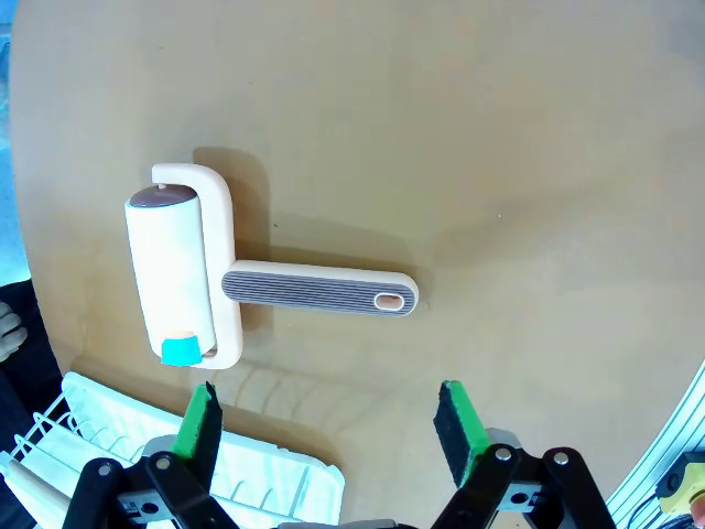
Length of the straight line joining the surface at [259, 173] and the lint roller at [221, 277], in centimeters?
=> 6.4 cm
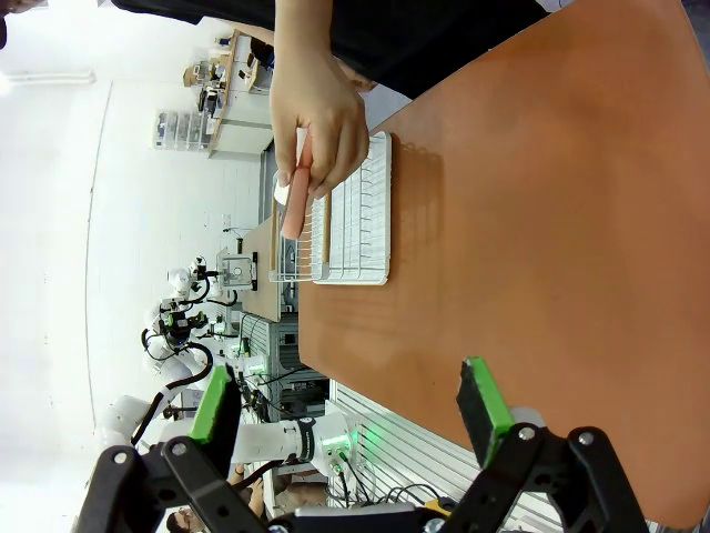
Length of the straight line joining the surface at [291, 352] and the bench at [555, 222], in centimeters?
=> 194.1 cm
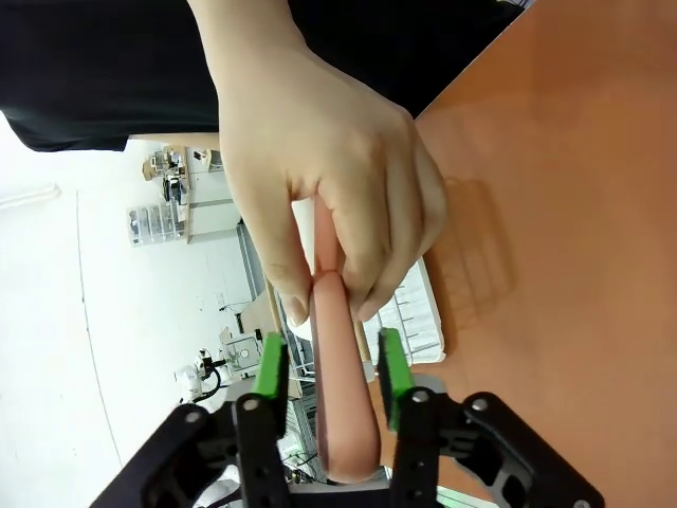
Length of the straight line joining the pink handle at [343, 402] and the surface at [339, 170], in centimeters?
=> 10.3 cm
